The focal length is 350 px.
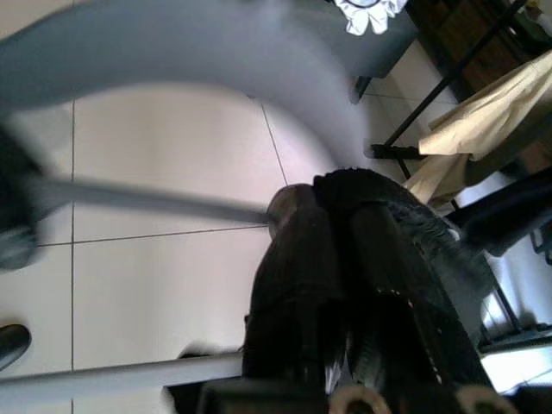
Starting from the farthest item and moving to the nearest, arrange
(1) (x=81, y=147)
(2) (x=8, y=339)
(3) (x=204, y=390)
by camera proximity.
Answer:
1. (1) (x=81, y=147)
2. (2) (x=8, y=339)
3. (3) (x=204, y=390)

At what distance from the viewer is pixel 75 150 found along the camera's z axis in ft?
2.811

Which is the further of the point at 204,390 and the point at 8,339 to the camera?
the point at 8,339

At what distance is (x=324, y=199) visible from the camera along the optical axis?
0.078 meters

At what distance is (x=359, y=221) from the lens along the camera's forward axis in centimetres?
6.8

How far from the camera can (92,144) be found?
2.886 ft

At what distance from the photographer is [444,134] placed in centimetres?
77.0

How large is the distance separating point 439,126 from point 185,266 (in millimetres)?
680

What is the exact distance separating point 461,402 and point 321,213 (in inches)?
1.58

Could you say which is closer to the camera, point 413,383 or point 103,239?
point 413,383

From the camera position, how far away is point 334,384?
6.6 centimetres

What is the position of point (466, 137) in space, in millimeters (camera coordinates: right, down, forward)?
(438, -143, 768)

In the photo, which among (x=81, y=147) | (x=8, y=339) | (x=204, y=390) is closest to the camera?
(x=204, y=390)

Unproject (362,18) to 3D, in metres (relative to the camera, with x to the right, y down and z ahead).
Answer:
(0.253, -0.518, 0.963)

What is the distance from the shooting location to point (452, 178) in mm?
893

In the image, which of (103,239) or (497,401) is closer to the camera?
(497,401)

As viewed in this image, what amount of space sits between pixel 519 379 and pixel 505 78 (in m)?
0.800

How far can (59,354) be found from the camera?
664 millimetres

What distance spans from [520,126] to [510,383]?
682 millimetres

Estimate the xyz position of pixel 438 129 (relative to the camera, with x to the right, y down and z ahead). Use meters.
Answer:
(0.377, -0.161, 0.774)

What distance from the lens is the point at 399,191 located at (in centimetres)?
8.5

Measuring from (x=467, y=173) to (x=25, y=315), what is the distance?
3.541 feet

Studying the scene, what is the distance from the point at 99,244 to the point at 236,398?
83.6 cm
